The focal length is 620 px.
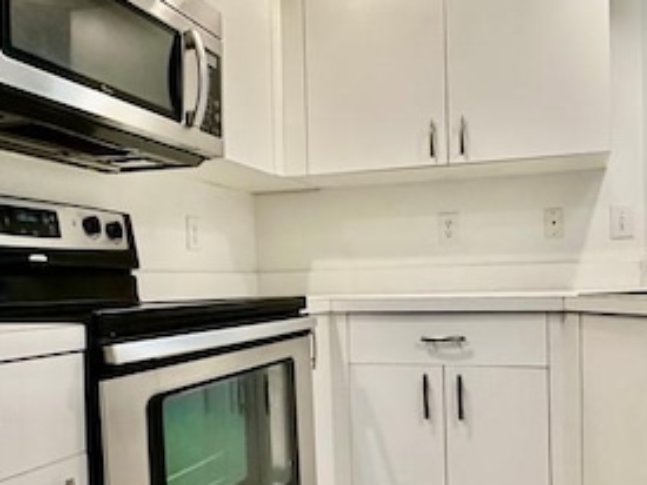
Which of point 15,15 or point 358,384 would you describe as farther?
point 358,384

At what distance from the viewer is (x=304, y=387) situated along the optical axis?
1.72 meters

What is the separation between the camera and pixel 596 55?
1.93 m

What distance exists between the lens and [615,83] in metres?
2.16

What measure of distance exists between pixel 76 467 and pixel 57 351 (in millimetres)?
184

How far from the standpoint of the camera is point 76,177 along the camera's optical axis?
1.79 metres

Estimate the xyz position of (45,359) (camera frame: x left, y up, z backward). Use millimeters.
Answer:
(403, -178, -956)

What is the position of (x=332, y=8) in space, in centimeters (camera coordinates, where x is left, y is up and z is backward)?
(-5, 83, -230)

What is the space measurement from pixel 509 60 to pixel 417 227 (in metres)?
0.70

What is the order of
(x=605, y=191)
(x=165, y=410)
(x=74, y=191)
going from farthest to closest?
(x=605, y=191) → (x=74, y=191) → (x=165, y=410)

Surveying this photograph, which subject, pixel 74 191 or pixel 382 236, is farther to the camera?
pixel 382 236

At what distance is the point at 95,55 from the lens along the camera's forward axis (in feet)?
4.59

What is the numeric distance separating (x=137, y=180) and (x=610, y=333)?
57.9 inches

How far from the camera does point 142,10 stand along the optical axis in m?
1.53

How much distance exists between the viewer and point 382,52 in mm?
2218

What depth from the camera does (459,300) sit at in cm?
180

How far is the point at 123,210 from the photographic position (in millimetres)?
1948

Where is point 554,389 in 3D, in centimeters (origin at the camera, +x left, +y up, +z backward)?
(-68, -43, -169)

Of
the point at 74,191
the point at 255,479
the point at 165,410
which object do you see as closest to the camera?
the point at 165,410

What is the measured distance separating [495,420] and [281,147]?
48.3 inches

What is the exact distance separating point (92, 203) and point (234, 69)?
2.02 feet

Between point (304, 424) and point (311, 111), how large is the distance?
1145mm

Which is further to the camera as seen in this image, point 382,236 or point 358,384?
point 382,236
